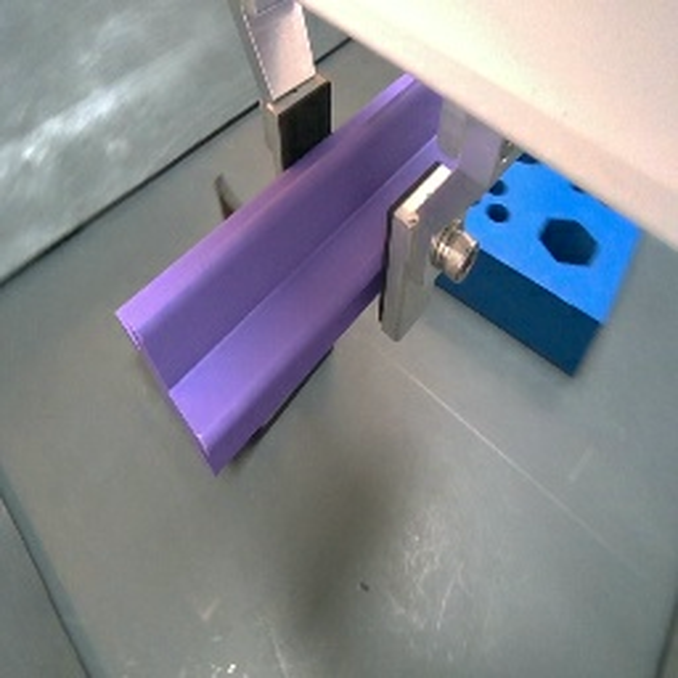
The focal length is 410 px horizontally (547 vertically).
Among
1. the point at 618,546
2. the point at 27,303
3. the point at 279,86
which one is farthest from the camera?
the point at 27,303

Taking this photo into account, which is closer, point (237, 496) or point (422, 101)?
point (422, 101)

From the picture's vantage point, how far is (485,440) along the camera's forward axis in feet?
0.969

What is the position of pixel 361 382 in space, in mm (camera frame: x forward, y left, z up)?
(323, -23, -26)

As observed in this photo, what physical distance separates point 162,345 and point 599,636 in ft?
0.878

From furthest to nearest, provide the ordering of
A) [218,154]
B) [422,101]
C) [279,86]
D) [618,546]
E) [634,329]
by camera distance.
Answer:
[218,154] > [634,329] > [618,546] > [422,101] > [279,86]

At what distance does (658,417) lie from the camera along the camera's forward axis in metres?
0.298

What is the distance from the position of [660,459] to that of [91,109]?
0.555 meters

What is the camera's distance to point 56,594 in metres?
0.258

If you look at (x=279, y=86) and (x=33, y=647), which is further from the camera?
(x=33, y=647)

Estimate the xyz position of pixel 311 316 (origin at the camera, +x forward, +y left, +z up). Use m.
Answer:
(0.122, 0.006, 0.005)

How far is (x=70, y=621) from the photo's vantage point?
25.1cm

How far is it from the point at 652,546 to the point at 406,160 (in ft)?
0.817

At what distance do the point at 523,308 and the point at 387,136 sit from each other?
216 millimetres

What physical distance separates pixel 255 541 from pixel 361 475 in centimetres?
7.8

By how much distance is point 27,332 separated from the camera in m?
0.362

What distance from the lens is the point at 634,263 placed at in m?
0.369

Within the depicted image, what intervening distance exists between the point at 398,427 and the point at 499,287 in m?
0.115

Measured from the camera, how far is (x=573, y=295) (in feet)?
0.952

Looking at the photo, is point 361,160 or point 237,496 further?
point 237,496

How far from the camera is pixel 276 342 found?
118 mm

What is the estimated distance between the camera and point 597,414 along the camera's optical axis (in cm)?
30.1

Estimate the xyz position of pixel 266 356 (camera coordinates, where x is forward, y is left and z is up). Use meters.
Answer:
(0.116, 0.018, -0.004)
